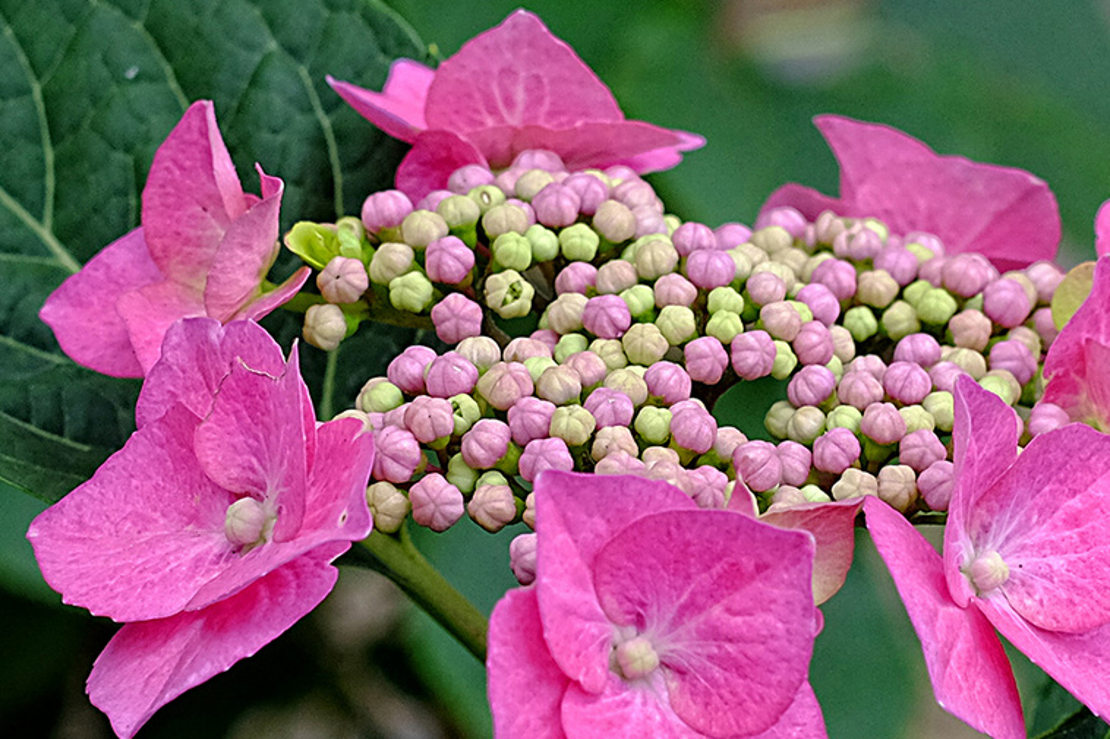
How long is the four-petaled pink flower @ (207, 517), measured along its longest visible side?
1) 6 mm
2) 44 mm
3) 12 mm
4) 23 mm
2)
